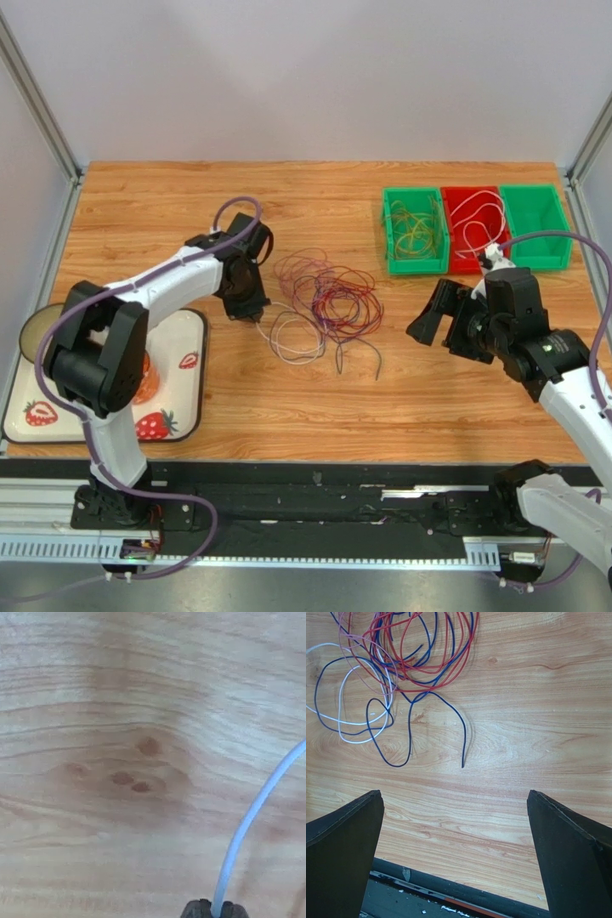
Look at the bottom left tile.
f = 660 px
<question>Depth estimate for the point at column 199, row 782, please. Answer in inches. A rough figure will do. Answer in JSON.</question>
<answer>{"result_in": 7}</answer>
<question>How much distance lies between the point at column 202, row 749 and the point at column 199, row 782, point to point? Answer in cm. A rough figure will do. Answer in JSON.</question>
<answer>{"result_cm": 1}</answer>
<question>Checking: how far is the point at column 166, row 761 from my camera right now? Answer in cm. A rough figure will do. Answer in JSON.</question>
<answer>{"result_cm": 17}</answer>
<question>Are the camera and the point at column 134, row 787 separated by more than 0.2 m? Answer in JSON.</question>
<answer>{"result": false}</answer>
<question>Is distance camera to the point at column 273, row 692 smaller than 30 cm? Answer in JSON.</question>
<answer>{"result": true}</answer>
